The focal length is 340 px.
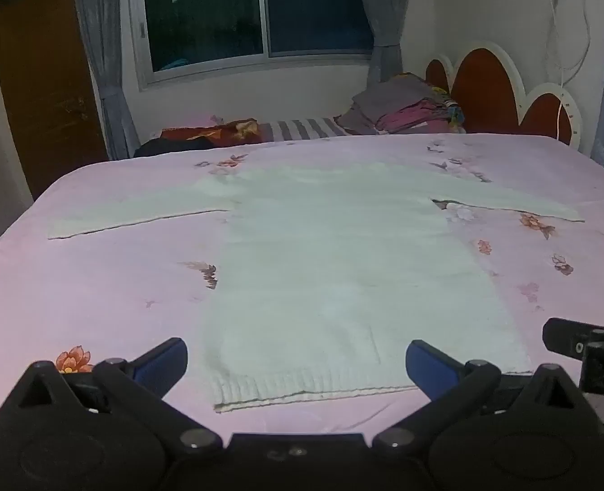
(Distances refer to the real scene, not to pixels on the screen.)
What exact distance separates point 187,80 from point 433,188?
1987 mm

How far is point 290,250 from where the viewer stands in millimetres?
488

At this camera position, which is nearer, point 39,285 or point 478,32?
point 39,285

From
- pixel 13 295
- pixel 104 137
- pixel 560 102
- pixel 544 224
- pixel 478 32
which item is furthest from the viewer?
pixel 104 137

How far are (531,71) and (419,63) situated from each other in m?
1.044

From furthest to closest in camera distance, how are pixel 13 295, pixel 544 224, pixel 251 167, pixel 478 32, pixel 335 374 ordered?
pixel 478 32, pixel 251 167, pixel 544 224, pixel 13 295, pixel 335 374

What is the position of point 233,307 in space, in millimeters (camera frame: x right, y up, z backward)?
(-82, -74, -394)

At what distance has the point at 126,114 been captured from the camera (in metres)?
1.952

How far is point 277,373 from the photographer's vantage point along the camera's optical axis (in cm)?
31.7

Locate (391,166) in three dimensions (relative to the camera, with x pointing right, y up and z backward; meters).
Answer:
(0.207, 0.184, -0.750)

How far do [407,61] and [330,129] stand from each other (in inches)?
33.33

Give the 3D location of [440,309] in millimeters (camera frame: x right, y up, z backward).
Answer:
(168, -76, -380)

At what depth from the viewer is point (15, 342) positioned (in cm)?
33.0

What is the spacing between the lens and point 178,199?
654 millimetres

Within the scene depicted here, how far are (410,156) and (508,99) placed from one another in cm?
107.8

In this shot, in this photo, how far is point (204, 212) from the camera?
60.1 cm

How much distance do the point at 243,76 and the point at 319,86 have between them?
0.529 meters

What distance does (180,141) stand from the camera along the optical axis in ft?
4.930

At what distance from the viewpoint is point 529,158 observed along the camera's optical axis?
2.739ft

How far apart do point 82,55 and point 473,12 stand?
99.04 inches

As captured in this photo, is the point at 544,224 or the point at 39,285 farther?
the point at 544,224

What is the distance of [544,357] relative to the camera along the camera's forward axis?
30.3cm

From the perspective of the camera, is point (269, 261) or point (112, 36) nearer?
point (269, 261)
